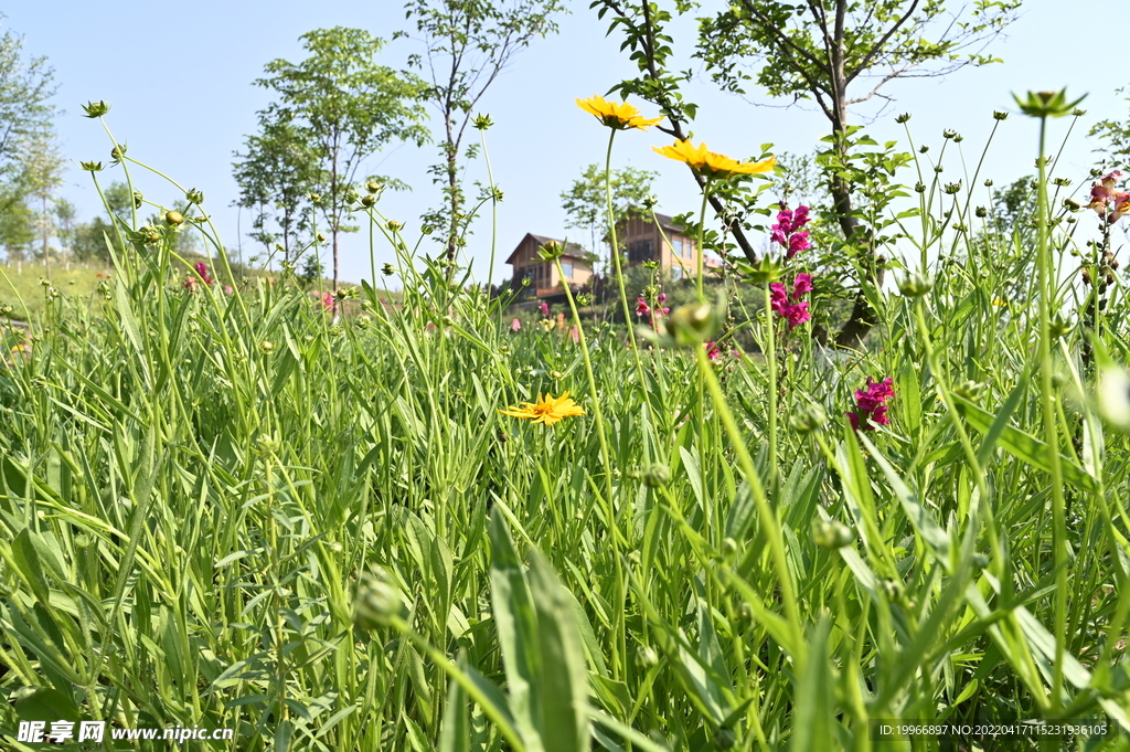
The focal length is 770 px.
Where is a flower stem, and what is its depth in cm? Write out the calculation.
Pixel: (1049, 411)
Endpoints: (1041, 122), (1059, 705)
Apparent span = √((1059 - 1041)² + (705 - 122)²) = 583 px
Actual span ≈ 35.0 cm
Depth = focal length · actual span / apparent span = 770 · 35.0 / 583 = 46.2 cm
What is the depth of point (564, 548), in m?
0.544
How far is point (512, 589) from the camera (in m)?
0.458
